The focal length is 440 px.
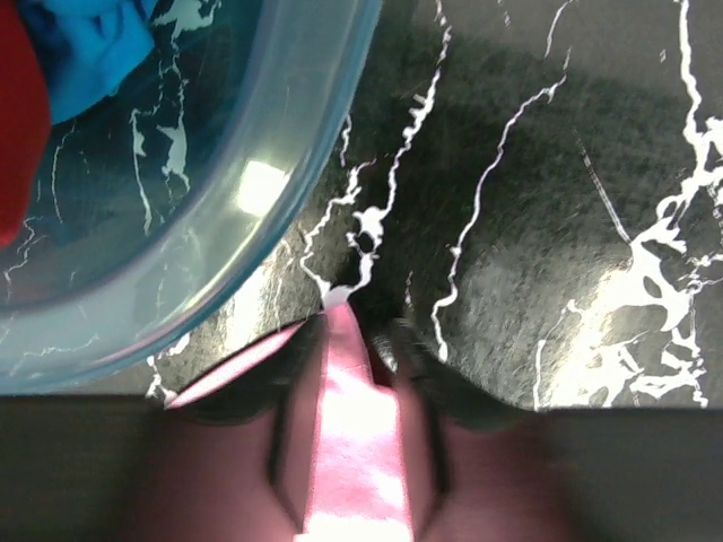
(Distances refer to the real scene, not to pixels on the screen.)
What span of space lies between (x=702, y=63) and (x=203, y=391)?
0.189 meters

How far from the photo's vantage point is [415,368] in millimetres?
98

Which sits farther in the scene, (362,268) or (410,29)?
(362,268)

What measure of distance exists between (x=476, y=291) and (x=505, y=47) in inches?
2.89

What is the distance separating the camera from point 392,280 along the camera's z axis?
5.78 inches

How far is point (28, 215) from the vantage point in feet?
0.488

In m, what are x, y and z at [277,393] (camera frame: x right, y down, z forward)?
(-0.016, 0.022, 0.083)

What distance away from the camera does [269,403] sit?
0.077m

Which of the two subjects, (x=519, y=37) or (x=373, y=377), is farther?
(x=373, y=377)

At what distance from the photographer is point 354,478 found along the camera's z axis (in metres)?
0.171

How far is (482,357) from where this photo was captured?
0.501 feet

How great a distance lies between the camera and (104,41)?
0.373ft

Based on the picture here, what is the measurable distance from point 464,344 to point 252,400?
91 millimetres

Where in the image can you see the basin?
(282, 171)

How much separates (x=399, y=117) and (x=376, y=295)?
0.057 m

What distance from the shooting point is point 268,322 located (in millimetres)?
155

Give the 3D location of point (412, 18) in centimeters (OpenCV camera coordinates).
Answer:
(1.4, -7.2, 12.3)
